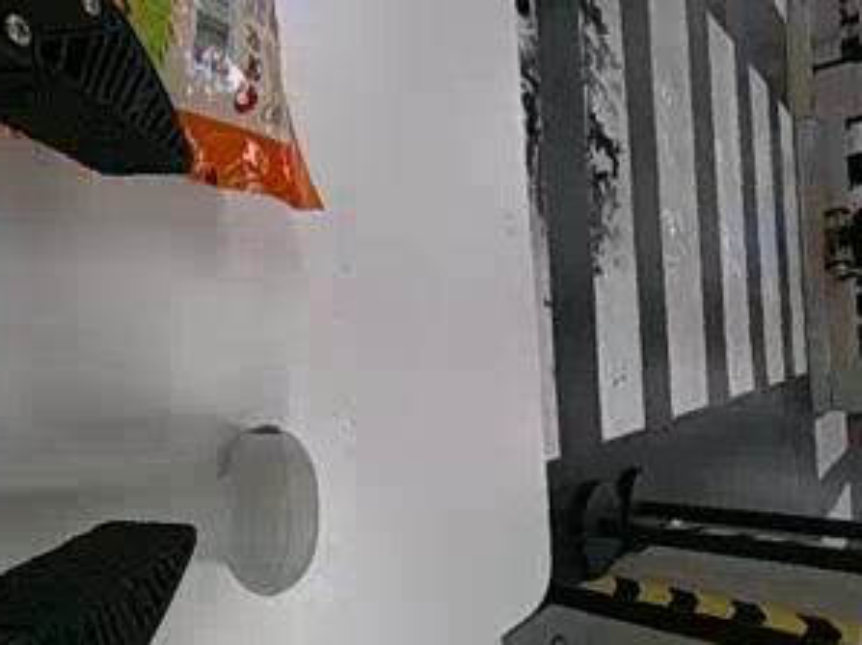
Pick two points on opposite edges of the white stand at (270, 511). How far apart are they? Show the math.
Real size ≈ 7.0 cm
Endpoints: (265, 426), (276, 593)
Apparent size = √((276 − 265)² + (593 − 426)²) = 167 px
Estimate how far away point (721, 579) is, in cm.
210.7
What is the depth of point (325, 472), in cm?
35.1
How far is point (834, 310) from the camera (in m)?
6.201
